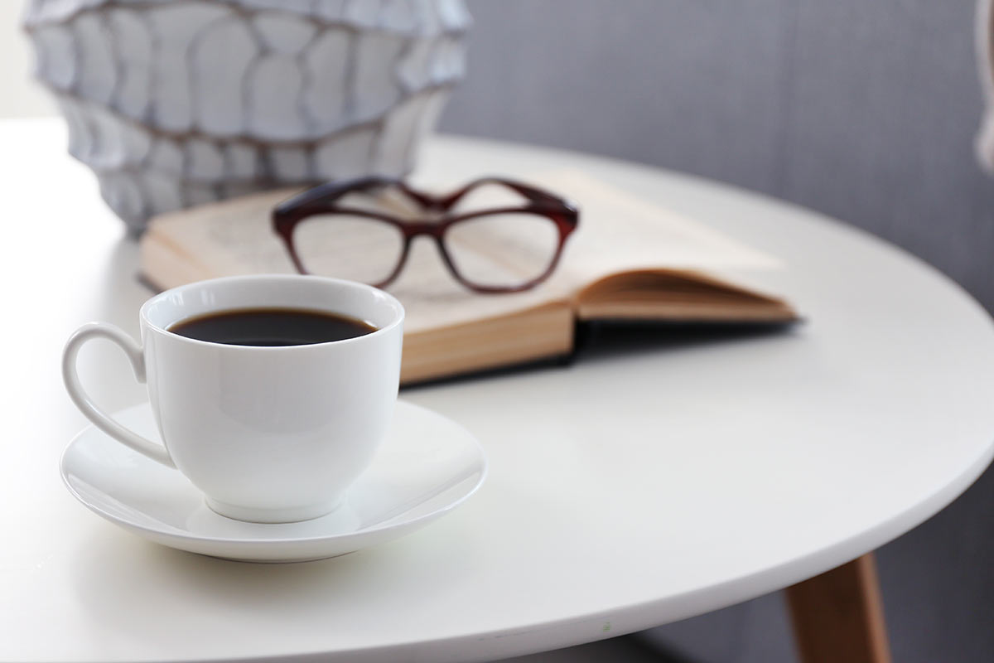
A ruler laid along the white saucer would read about 13.8 centimetres.
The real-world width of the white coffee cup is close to 7.8 centimetres.
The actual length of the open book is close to 29.2 centimetres.
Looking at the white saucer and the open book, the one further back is the open book.
